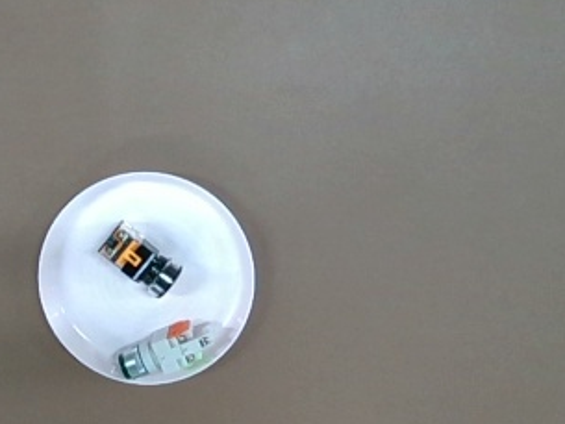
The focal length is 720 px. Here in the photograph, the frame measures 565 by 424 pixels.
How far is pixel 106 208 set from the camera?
60.3 centimetres

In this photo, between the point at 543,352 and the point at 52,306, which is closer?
the point at 52,306

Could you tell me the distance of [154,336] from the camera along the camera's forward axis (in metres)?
0.617

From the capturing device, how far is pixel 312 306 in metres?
0.634

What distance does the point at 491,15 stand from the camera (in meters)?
0.616

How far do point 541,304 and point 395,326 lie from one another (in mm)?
127

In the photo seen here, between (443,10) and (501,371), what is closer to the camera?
(443,10)

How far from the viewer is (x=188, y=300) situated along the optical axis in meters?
0.621

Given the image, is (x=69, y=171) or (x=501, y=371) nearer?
(x=69, y=171)

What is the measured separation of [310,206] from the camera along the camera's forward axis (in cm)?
62.3

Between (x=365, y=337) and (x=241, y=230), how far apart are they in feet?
0.475

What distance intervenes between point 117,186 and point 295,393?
0.793 feet

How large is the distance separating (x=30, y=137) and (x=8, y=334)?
177mm

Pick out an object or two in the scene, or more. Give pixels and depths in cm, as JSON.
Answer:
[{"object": "pink plate", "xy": [80, 308], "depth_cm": 61.1}, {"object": "orange switch", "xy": [139, 260], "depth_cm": 58.2}]

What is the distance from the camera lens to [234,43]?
1.973 ft

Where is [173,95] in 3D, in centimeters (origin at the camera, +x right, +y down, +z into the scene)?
(-9.3, -9.9, 60.2)

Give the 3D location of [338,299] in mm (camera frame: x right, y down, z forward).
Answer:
(47, 76, 635)

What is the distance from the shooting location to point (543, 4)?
0.618 m
